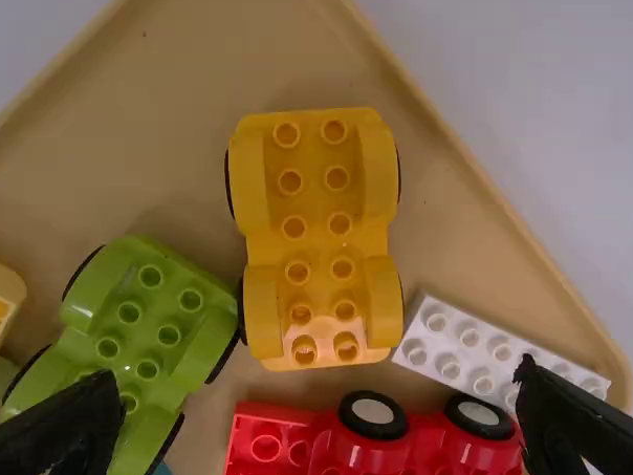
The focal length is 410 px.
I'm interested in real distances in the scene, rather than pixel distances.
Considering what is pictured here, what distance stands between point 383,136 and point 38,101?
0.416 ft

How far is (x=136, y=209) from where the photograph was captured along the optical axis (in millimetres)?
163

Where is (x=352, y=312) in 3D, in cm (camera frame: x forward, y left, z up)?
(15.1, -1.3, -2.8)

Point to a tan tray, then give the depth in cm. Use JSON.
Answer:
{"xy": [183, 65], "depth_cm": 15.4}

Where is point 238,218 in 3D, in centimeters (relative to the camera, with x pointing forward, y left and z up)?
(13.8, 2.6, 0.6)

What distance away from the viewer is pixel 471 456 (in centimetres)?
15.8

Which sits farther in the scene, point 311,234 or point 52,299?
point 52,299

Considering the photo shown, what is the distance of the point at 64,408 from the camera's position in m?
0.07

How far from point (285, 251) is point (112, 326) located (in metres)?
0.07

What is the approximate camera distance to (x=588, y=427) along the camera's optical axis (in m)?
0.07

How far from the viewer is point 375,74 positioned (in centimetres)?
15.7

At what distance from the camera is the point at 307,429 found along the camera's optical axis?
17.0 cm

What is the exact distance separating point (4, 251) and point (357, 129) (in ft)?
0.48

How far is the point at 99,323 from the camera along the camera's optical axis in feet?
0.48

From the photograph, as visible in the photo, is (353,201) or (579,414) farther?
(353,201)

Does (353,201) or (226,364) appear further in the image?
(226,364)

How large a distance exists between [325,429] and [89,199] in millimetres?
129

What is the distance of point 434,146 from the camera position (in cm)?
16.3
